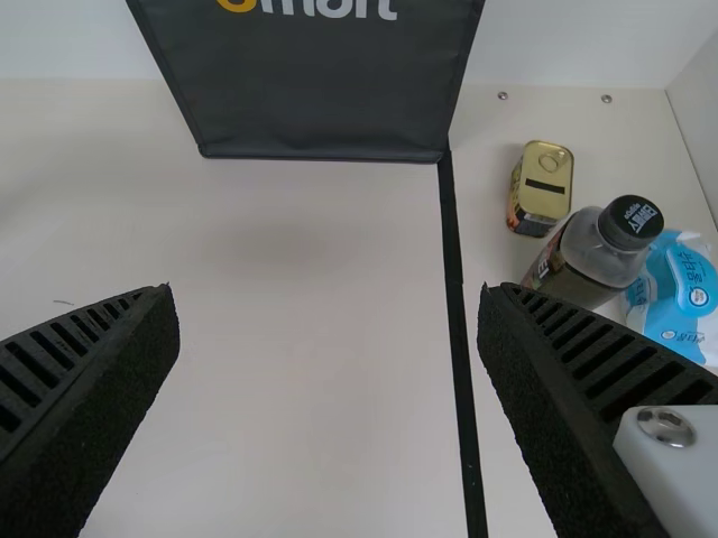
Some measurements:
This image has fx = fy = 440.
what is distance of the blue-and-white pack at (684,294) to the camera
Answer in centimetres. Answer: Approximately 40 cm.
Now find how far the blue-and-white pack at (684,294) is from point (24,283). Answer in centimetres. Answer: Approximately 66 cm.
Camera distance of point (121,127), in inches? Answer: Approximately 22 in.
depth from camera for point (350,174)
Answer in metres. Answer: Approximately 0.53 m.
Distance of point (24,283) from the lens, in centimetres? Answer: Approximately 46 cm.
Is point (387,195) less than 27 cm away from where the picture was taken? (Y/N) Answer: N.
